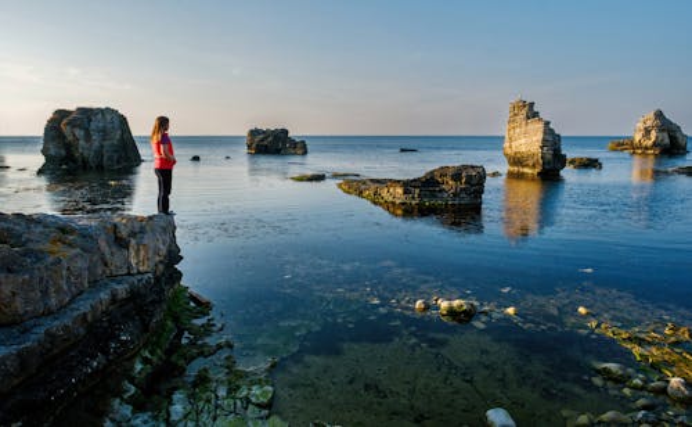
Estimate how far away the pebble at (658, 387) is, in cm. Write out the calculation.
Edges: (646, 386), (667, 386)
True span ≈ 35.8 cm
Span in pixels = 667 - 646 = 21 px
Focal length ≈ 400 px
Distance from the camera = focal length × true span / span in pixels = 400 × 35.8 / 21 = 681.9 cm
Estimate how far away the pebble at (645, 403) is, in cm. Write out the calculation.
Edges: (634, 403), (656, 404)
True span ≈ 34.9 cm
Span in pixels = √((656 - 634)² + (404 - 403)²) = 22 px
Distance from the camera = focal length × true span / span in pixels = 400 × 34.9 / 22 = 634.5 cm
